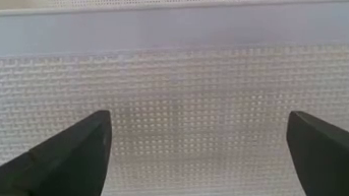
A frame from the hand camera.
Query: depth from camera for the perforated wall at x=195, y=192
Answer in meters.
Result: The perforated wall at x=195, y=192 sits 0.172 metres from the camera.
Query: Distance of the perforated wall at x=195, y=192 relative to the spot at pixel x=273, y=172? Answer in meters.
Result: The actual distance between the spot at pixel x=273, y=172 and the perforated wall at x=195, y=192 is close to 0.040 metres.
Query: Which of the two, the spot at pixel x=315, y=152 or the spot at pixel x=256, y=157, is further from the camera?
Result: In this photo, of the spot at pixel x=315, y=152 and the spot at pixel x=256, y=157, the more distant one is the spot at pixel x=256, y=157.
Query: Where along the depth axis is the spot at pixel x=283, y=108, counting from the camera? Answer in meters.
Result: The estimated depth of the spot at pixel x=283, y=108 from the camera is 0.150 metres.
Query: which is nearer, the spot at pixel x=72, y=135 or the spot at pixel x=273, y=172
Result: Of the spot at pixel x=72, y=135 and the spot at pixel x=273, y=172, the lower depth value goes to the spot at pixel x=72, y=135.
Query: Of the spot at pixel x=26, y=187 and the spot at pixel x=293, y=117, which lies nearer to the camera?
Result: Between the spot at pixel x=293, y=117 and the spot at pixel x=26, y=187, the nearer to the camera turns out to be the spot at pixel x=26, y=187.
Query: Distance of the spot at pixel x=26, y=187 relative to the spot at pixel x=72, y=135? Answer in meters.
Result: Straight-line distance, the spot at pixel x=72, y=135 to the spot at pixel x=26, y=187: 0.026 metres.
Query: The spot at pixel x=256, y=157 and the spot at pixel x=283, y=108: distance? Answer in meters.
Result: Measured point to point, the spot at pixel x=256, y=157 and the spot at pixel x=283, y=108 are 0.029 metres apart.
